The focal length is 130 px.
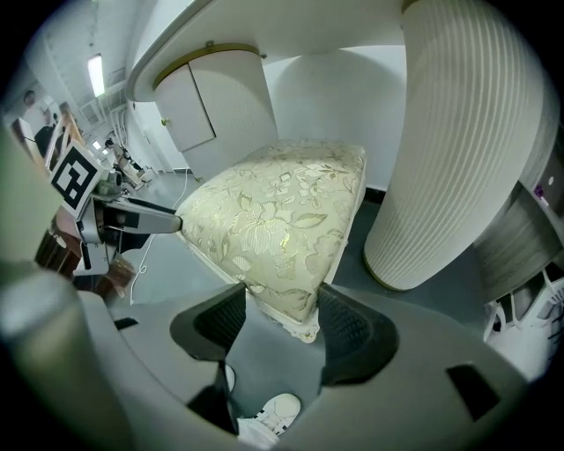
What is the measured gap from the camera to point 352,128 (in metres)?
0.456

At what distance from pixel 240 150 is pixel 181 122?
17.9 cm

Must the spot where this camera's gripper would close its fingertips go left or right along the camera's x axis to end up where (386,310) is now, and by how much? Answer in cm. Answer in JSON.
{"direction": "right", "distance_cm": 5.3}

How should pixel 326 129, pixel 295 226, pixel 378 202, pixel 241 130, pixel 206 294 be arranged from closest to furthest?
pixel 206 294
pixel 295 226
pixel 241 130
pixel 326 129
pixel 378 202

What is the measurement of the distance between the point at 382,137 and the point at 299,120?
1.249 ft

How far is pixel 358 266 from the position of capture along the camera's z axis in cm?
32.5

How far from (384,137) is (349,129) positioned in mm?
152

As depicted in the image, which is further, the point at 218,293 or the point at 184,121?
the point at 184,121

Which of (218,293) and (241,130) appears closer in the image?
(218,293)

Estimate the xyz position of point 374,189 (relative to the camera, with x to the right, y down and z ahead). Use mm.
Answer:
(464, -171, 592)

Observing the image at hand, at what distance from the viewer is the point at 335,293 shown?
6.8 cm

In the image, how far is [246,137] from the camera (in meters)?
0.347

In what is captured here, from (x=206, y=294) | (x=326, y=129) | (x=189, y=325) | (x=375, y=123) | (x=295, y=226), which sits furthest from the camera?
(x=326, y=129)

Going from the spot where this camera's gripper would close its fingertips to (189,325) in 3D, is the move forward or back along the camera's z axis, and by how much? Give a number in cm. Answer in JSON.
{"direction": "back", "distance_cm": 6.7}

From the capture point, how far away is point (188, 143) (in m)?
0.283

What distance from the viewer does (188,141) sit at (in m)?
0.280

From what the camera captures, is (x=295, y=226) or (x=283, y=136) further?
(x=283, y=136)

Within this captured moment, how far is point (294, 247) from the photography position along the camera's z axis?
94 mm

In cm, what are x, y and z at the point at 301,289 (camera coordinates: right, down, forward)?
(1.2, 4.3, 8.1)

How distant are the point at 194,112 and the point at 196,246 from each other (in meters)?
0.340

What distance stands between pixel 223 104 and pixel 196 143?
0.124 m

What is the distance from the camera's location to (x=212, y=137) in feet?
0.957

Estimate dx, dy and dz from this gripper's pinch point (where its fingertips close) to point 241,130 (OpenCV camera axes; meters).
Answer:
(-0.110, -0.318, 0.222)

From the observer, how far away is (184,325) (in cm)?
3.8

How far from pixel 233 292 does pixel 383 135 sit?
68.3cm

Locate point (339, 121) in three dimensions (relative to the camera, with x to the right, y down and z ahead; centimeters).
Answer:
(24.4, -43.7, 46.7)

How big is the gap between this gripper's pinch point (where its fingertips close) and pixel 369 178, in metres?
0.689
